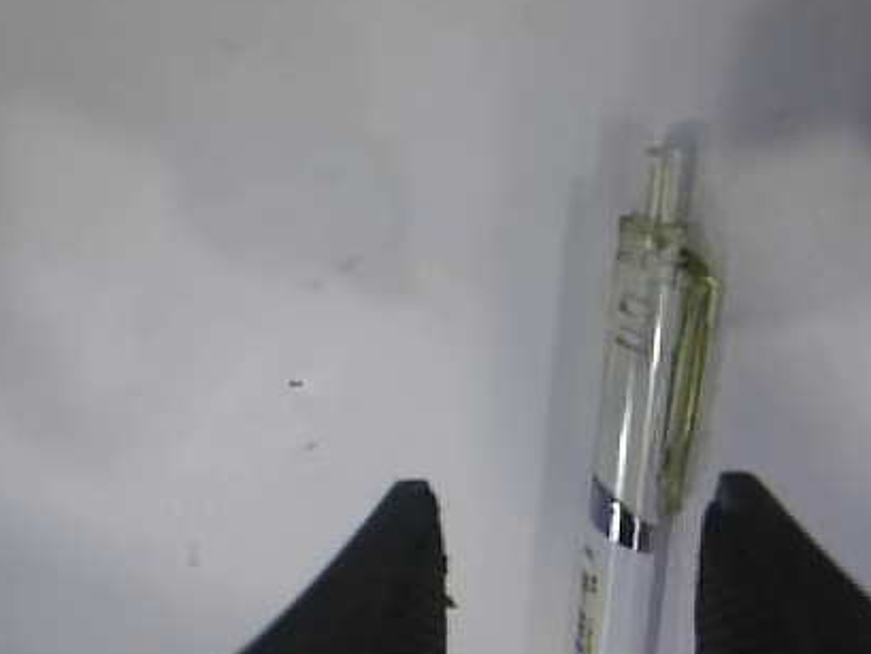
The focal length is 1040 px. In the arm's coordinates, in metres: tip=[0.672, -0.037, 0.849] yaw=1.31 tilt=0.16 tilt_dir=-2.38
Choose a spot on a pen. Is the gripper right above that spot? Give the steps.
Pen: pixel (665, 297)
Spot straight below the gripper: (595, 358)
Error right in the image: about 0.010 m
Error up in the image: about 0.011 m
Image right, in the arm's axes = (cos(yaw), sin(yaw)) = (cos(1.31), sin(1.31)) = (0.258, 0.966)
Image up, in the arm's axes = (-sin(yaw), cos(yaw)) = (-0.966, 0.258)
Move = error right * image right + error up * image up = 0.010 * (0.258, 0.966) + 0.011 * (-0.966, 0.258) = (-0.008, 0.012) m
Goal = tip + move = (0.672, -0.037) + (-0.008, 0.012) = (0.664, -0.025) m
Distance to move = sqrt((-0.008)^2 + 0.012^2) = 0.014 m
Lined up (within 0.02 m)? 0.014 < 0.02, so yes
